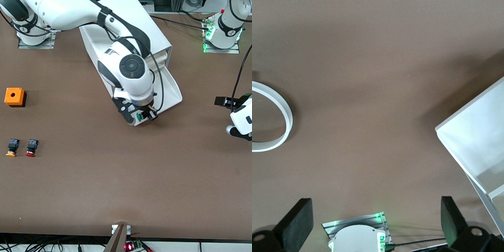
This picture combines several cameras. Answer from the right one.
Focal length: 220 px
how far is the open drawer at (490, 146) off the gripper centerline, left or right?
Around 230 mm right.

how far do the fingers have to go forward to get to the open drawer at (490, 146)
317 mm or so.

